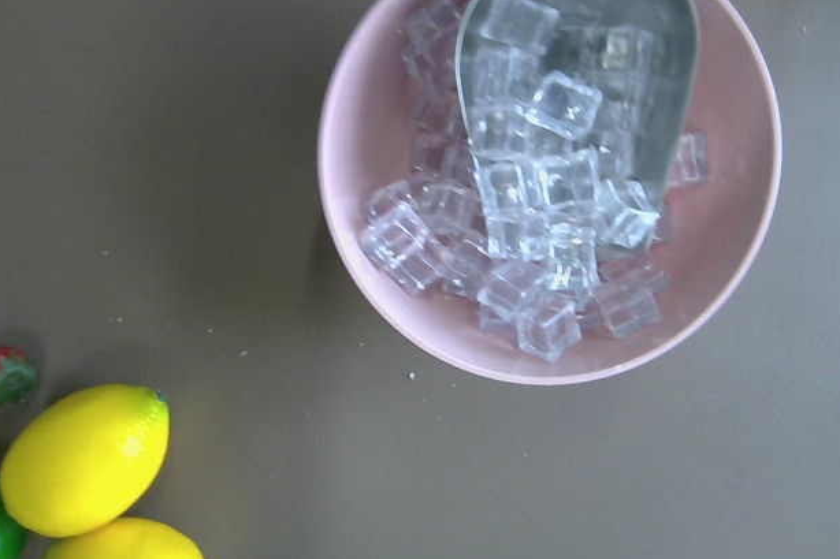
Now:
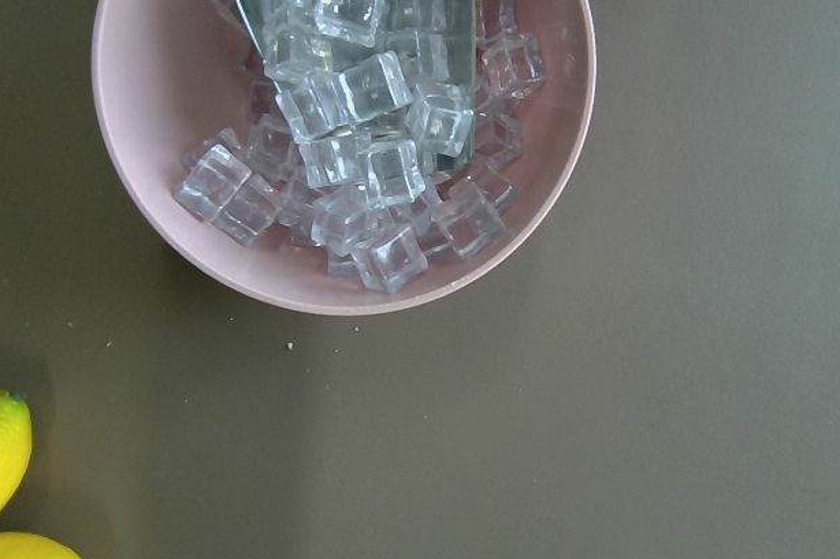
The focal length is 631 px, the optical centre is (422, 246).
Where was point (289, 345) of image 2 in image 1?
[411, 374]
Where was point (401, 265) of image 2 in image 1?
[559, 336]
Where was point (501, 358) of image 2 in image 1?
[602, 412]
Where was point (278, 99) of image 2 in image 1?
[476, 173]
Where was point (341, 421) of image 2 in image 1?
[448, 450]
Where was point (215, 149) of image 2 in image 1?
[402, 206]
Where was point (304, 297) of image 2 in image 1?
[474, 358]
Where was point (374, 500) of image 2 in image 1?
[467, 525]
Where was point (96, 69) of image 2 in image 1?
[323, 129]
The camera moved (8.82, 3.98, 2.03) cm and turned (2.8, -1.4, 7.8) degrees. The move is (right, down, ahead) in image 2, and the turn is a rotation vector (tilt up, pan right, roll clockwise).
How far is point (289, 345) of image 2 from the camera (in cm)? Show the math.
Same point in image 1: (411, 374)
Lens distortion: small
Corrected for the turn = (411, 374) rotated by (-2.8, 1.4, -7.8) degrees = (446, 406)
Parallax in x = 446 − 289 = 157 px
Pixels from centre = 446 − 422 = 24 px
Depth = (focal length × move right − pixels from centre × move ahead) / parallax = (631 × 8.82 − 24 × 2.03) / 157 = (5565.42 − 48.72) / 157 = 5516.7 / 157 = 35.1 cm
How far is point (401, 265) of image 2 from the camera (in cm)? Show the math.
Same point in image 1: (559, 336)
Lens distortion: small
Corrected for the turn = (559, 336) rotated by (-2.8, 1.4, -7.8) degrees = (590, 347)
Parallax in x = 590 − 401 = 189 px
Pixels from centre = 590 − 422 = 168 px
Depth = (focal length × move right − pixels from centre × move ahead) / parallax = (631 × 8.82 − 168 × 2.03) / 189 = (5565.42 − 341.04) / 189 = 5224.38 / 189 = 27.6 cm
